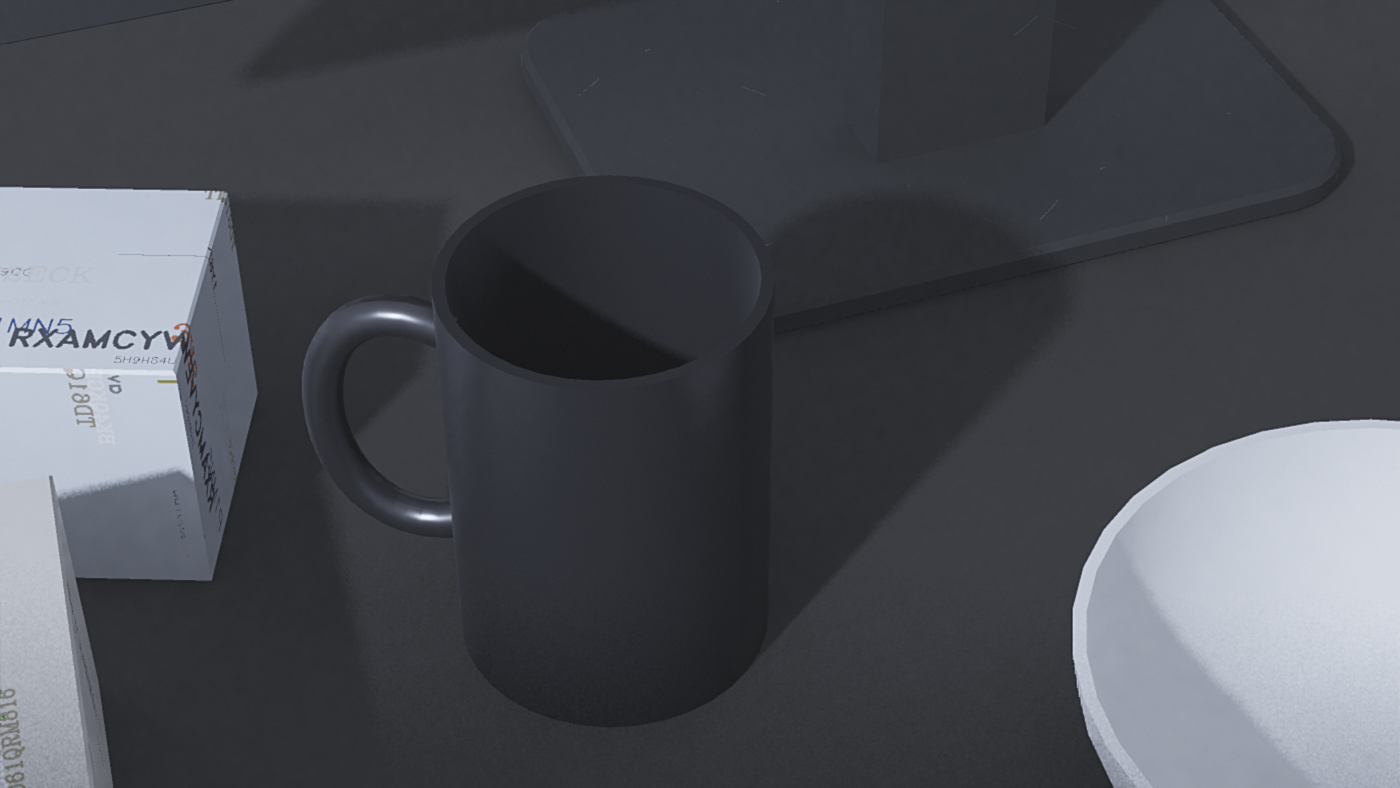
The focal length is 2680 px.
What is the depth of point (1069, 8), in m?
0.865
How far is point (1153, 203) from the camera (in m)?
0.786
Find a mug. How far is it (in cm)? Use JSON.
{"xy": [588, 475], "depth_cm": 59.2}
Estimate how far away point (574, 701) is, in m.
0.642
